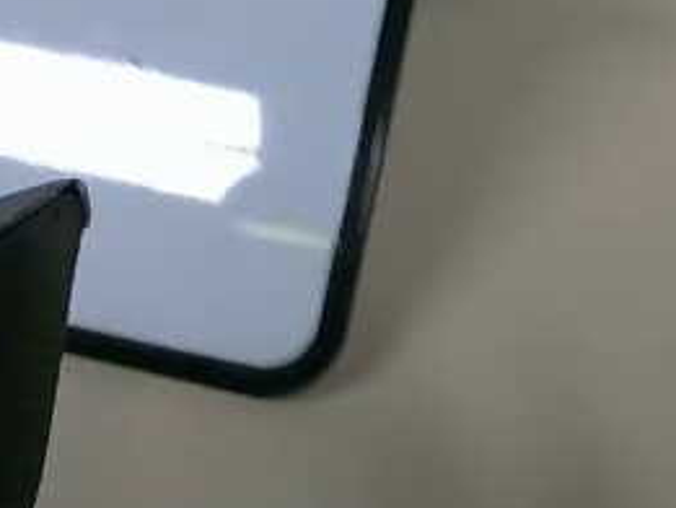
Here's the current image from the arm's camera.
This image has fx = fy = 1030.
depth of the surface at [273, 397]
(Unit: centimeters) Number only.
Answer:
18.7
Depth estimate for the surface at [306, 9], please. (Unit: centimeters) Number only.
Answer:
18.4
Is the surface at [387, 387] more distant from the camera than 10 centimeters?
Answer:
yes
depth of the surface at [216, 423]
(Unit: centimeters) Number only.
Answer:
18.4
